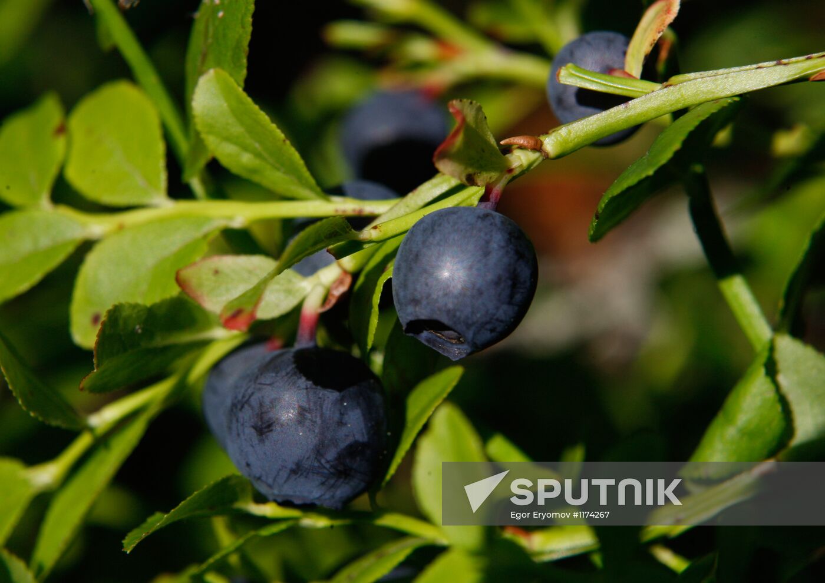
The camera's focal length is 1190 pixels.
(1) Checking: how far is the leaf with brown spot at 470,146 from my camera right now (centimeters)? No need to be exact.
Solution: 6 centimeters.
(2) Estimate the camera's range to the green leaf at 135,270. [centimeters] No need to be exact.
Solution: 7 centimeters.
(3) How far into the scene is the green stem at 225,212, counting from the camera (centimeters)? No need to be exact.
Solution: 7 centimeters.
